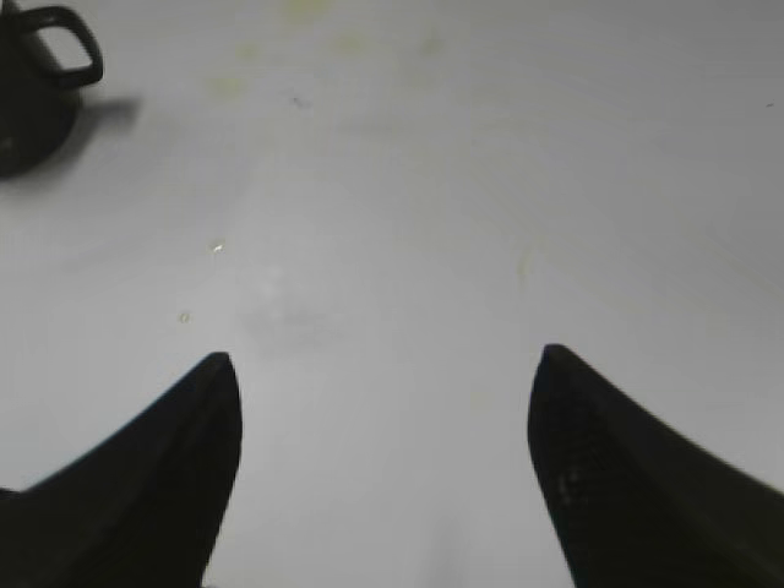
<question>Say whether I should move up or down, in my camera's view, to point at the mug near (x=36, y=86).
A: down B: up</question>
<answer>B</answer>
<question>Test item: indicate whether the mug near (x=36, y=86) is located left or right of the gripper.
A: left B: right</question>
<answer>A</answer>
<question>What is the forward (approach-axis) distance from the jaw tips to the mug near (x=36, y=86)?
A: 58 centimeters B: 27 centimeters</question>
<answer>B</answer>
